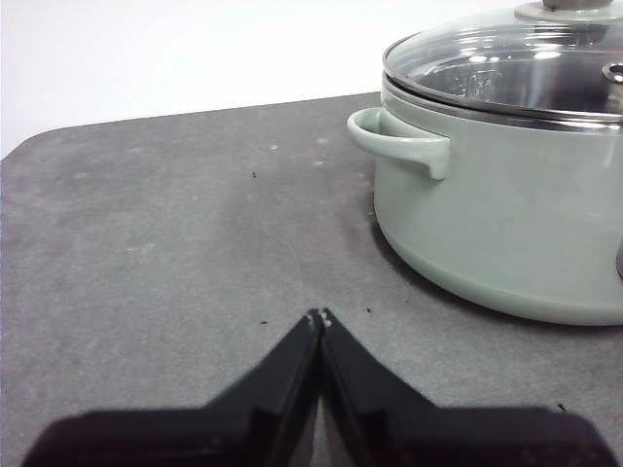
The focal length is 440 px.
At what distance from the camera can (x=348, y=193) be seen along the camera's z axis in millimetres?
454

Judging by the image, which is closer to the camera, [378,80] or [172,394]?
[172,394]

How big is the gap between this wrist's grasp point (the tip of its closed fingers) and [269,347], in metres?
0.16

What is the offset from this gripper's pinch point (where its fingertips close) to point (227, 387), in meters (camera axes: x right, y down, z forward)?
(-0.053, 0.063, 0.126)

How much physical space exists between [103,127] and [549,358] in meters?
0.69

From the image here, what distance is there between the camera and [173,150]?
59.2 cm

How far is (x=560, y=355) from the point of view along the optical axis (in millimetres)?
261

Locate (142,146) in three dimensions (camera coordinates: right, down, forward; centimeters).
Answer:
(-24.4, -12.2, 61.6)

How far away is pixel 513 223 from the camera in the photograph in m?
0.23

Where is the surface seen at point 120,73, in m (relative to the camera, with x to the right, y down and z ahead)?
(-0.309, -0.251, 0.692)

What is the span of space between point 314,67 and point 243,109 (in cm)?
13.9

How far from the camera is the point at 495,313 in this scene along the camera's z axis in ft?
0.96

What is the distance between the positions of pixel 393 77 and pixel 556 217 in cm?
12.5

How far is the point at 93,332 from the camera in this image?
30.5cm

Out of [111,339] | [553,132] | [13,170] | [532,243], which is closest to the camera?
[553,132]

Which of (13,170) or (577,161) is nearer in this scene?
(577,161)

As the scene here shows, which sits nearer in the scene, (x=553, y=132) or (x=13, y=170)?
(x=553, y=132)

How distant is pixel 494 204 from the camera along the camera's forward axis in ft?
0.77

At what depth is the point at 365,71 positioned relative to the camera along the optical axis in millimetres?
763

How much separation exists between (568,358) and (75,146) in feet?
2.15

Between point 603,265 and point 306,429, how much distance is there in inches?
7.64

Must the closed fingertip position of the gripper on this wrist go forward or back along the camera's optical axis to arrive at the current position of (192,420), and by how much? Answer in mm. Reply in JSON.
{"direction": "back", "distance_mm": 77}

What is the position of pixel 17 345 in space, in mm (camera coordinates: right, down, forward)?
(-204, 76, 299)

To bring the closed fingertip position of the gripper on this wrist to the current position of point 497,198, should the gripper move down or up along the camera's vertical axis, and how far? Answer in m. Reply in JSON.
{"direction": "up", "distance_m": 0.045}

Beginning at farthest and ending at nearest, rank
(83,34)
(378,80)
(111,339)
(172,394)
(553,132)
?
(378,80) > (83,34) > (111,339) > (172,394) > (553,132)

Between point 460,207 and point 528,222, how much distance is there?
1.39 inches

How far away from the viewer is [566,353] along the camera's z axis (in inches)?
10.28
